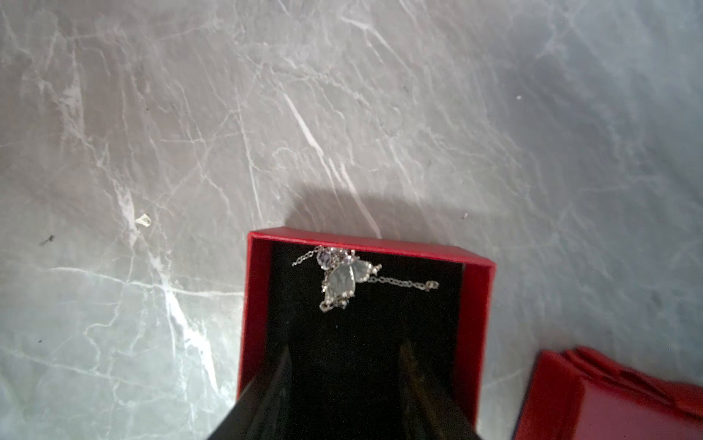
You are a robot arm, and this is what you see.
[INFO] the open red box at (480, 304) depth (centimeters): 9
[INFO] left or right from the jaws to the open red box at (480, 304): right
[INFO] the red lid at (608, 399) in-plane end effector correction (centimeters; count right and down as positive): (10, 1)
